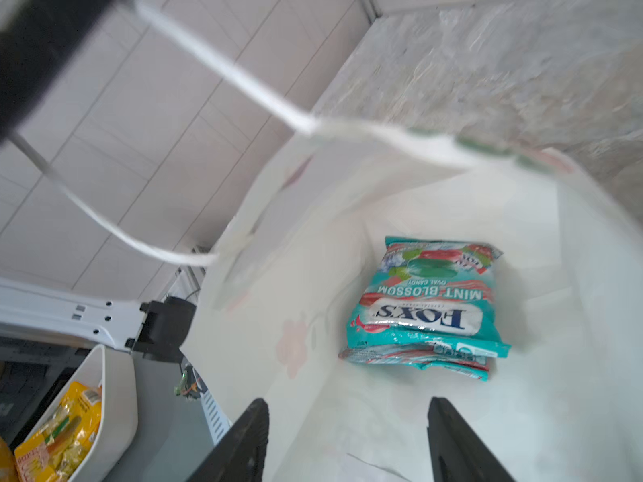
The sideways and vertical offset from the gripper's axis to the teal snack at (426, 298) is 7.5 centimetres to the right and 5.3 centimetres down.
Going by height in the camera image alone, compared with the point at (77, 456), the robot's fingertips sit higher.
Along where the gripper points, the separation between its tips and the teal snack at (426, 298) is 14.1 centimetres.
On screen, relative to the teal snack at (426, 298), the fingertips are lower.
